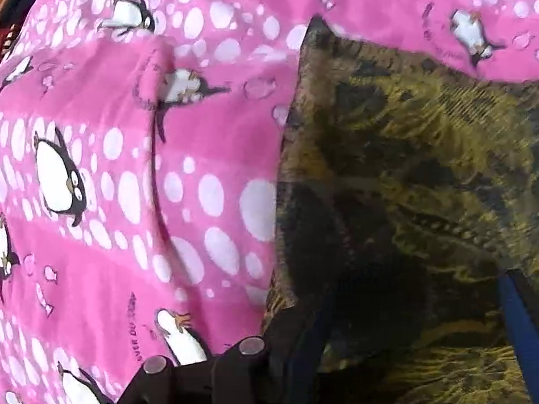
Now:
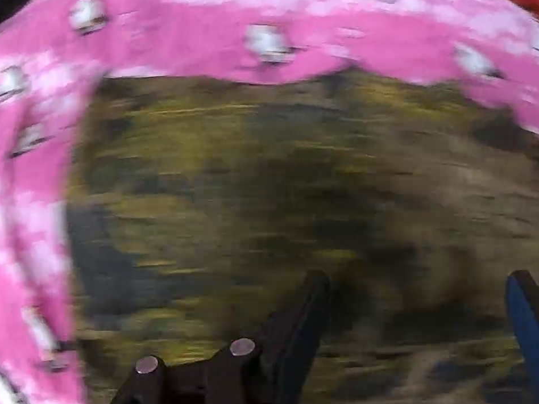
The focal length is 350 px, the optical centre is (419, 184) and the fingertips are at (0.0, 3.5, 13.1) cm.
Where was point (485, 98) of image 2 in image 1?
out of view
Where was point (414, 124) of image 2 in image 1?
out of view
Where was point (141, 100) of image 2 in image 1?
[361, 65]
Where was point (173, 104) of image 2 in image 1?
[404, 78]
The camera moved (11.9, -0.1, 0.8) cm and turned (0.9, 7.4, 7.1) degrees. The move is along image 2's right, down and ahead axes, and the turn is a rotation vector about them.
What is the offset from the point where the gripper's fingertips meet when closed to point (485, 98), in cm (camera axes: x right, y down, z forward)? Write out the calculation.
Same point in image 1: out of view, so can't triangulate
Depth ≈ 28.8 cm
Right of the camera ≈ 5.7 cm
Down from the camera ≈ -7.4 cm
Offset = (right, down, depth) − fingertips = (5.7, -7.4, 28.8) − (0.0, 3.5, 13.1) = (5.7, -10.9, 15.7) cm
Between the fingers? no
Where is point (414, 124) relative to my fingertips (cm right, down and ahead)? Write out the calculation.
Same point in image 1: out of view, so can't triangulate
Depth ≈ 20.8 cm
Right of the camera = (x − centre x) × depth / focal length = (414 − 419) × 20.8 / 350 = -0.3 cm
Down from the camera = (y − centre y) × depth / focal length = (124 − 184) × 20.8 / 350 = -3.6 cm
Offset = (right, down, depth) − fingertips = (-0.3, -3.6, 20.8) − (0.0, 3.5, 13.1) = (-0.3, -7.1, 7.7) cm
Between the fingers? no
